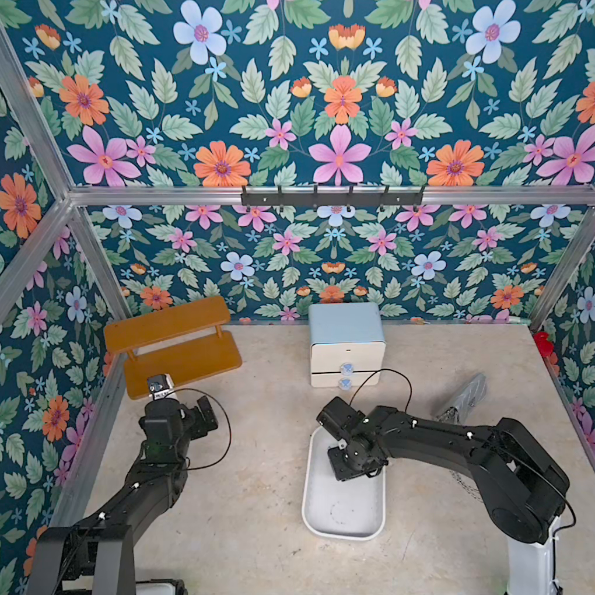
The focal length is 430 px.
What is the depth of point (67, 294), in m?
0.991
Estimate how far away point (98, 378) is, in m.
1.143
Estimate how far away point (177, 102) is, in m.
0.815
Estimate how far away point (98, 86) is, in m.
0.794
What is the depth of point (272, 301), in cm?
120.4
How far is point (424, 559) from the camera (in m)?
0.831
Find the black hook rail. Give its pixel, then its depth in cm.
(387, 198), 93.6 cm
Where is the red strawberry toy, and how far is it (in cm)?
(545, 347), 119.2 cm
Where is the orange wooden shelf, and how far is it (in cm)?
(219, 353), 116.1 cm
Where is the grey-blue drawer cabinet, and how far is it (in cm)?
(346, 343), 96.4 cm
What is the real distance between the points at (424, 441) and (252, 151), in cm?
68.0
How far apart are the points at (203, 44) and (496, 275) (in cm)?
85.3
